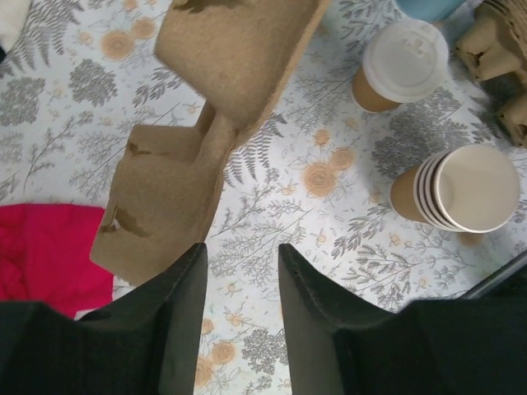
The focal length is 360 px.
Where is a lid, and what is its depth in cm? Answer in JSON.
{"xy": [406, 53], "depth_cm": 37.5}
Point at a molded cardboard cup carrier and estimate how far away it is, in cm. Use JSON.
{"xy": [231, 43], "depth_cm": 12.3}
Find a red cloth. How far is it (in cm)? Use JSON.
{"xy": [6, 253], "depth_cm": 41.3}
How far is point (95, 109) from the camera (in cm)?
44.7
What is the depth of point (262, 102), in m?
0.126
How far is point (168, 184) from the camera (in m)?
0.158
